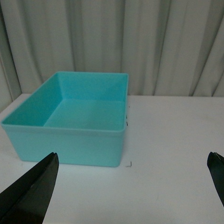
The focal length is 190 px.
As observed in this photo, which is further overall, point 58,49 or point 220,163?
point 58,49

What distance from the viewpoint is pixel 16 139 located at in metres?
0.377

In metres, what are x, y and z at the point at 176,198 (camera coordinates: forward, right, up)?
(0.359, 0.127, -0.169)

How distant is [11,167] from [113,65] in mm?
415

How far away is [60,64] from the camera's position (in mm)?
613

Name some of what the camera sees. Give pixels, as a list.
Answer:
- teal bin (69,122)

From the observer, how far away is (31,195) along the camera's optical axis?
73 mm

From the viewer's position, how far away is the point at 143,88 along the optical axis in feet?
2.158

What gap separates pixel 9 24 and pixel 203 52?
600mm

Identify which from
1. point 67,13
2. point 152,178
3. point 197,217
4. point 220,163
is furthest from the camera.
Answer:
point 67,13

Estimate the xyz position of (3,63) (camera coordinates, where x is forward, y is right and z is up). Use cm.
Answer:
(58.8, -34.4, 15.2)

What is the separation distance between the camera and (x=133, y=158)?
1.458ft

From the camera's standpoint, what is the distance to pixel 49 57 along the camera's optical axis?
60.8 centimetres

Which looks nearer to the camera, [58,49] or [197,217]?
[197,217]

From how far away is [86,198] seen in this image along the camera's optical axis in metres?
0.353

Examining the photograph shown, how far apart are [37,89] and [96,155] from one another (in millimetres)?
246

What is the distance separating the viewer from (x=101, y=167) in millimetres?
420

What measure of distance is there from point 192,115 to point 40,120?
0.479m
